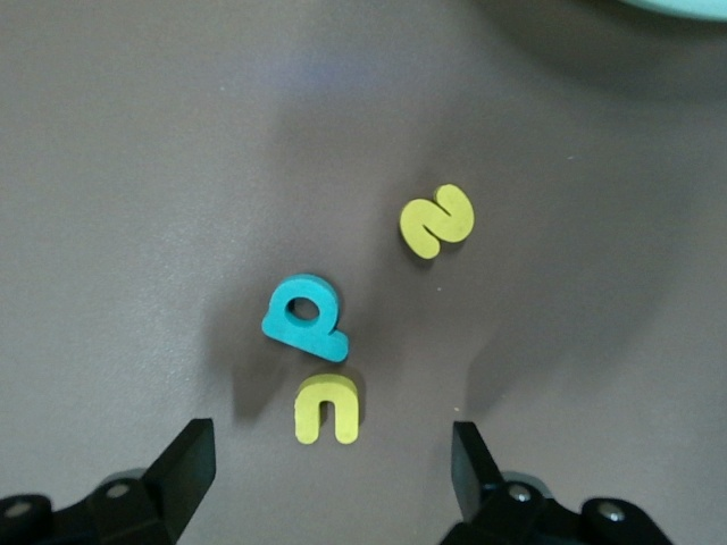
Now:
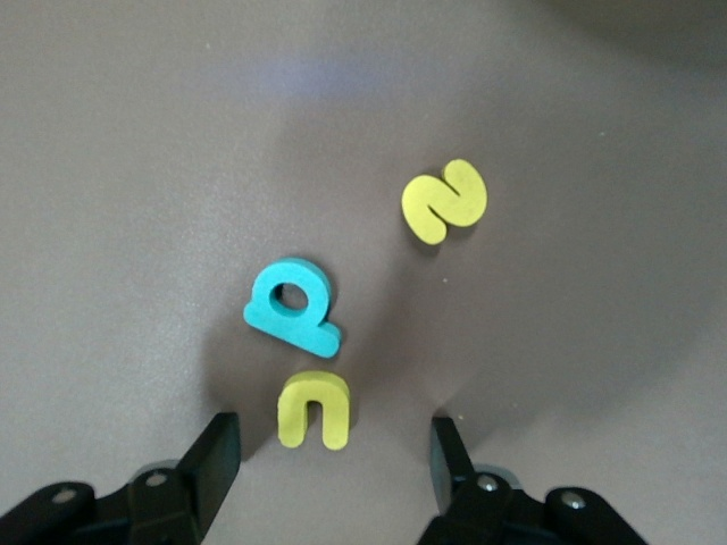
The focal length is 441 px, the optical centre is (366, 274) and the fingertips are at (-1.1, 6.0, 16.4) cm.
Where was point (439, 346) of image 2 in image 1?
[436, 347]
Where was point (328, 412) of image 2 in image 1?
[340, 411]
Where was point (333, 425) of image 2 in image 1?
[344, 422]
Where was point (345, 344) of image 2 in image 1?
[352, 348]
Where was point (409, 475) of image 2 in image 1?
[414, 463]
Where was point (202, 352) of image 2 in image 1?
[220, 358]
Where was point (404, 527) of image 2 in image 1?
[412, 509]
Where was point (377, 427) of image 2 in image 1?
[383, 421]
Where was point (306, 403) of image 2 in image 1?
[319, 403]
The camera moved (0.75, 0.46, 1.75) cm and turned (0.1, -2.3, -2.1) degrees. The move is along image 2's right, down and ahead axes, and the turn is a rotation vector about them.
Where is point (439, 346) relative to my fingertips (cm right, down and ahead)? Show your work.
In image 1: (436, 347)
Lens distortion: small
Without the rotation = (436, 347) rotated by (-0.1, 2.3, 2.1) degrees = (452, 351)
Disparity in x = 452 - 439 = 13 px
Pixels from centre = 452 - 366 = 86 px
Depth = (focal length · move right - pixels from centre · move ahead) / disparity = (441 · 0.75 - 86 · 1.75) / 13 = (330.75 - 150.5) / 13 = 180.25 / 13 = 13.9 cm
Right of the camera = (x - centre x) · depth / focal length = (439 - 366) · 13.9 / 441 = 2.3 cm
Down from the camera = (y - centre y) · depth / focal length = (346 - 274) · 13.9 / 441 = 2.3 cm
From the fingertips = (right, down, depth) - fingertips = (2.3, 2.3, 13.9) - (-1.1, 6.0, 16.4) = (3.4, -3.7, -2.5) cm
Would the fingertips close on that exact spot? no
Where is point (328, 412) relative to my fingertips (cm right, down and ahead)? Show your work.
In image 1: (340, 411)
Lens distortion: small
Without the rotation = (340, 411) rotated by (-0.1, 2.3, 2.1) degrees = (353, 411)
Disparity in x = 353 - 328 = 25 px
Pixels from centre = 353 - 366 = -13 px
Depth = (focal length · move right - pixels from centre · move ahead) / disparity = (441 · 0.75 - (-13) · 1.75) / 25 = (330.75 - (-22.75)) / 25 = 353.5 / 25 = 14.1 cm
Right of the camera = (x - centre x) · depth / focal length = (328 - 366) · 14.1 / 441 = -1.2 cm
Down from the camera = (y - centre y) · depth / focal length = (412 - 274) · 14.1 / 441 = 4.4 cm
From the fingertips = (right, down, depth) - fingertips = (-1.2, 4.4, 14.1) - (-1.1, 6.0, 16.4) = (-0.1, -1.6, -2.3) cm
Would the fingertips close on that exact spot? maybe
